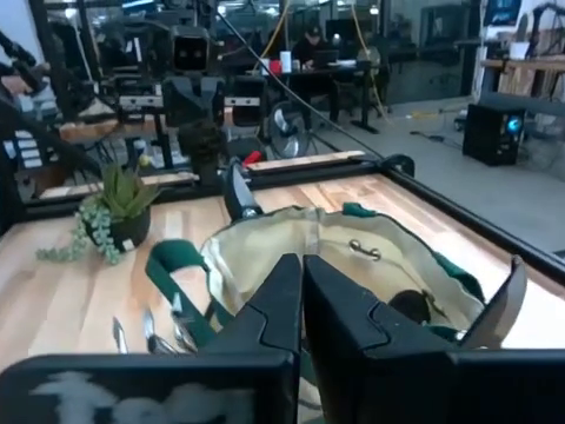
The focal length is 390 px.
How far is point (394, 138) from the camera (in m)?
4.30
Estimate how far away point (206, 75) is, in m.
0.47
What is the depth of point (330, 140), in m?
4.24
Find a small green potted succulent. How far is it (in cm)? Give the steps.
Pixel: (112, 216)
Endpoints: (79, 207), (131, 249)
Span in the image = √((131 - 79)² + (249 - 207)²) = 67 px
True span ≈ 9.4 cm
Distance from the camera = focal length · true span / span in the image = 390 · 9.4 / 67 = 54.7 cm
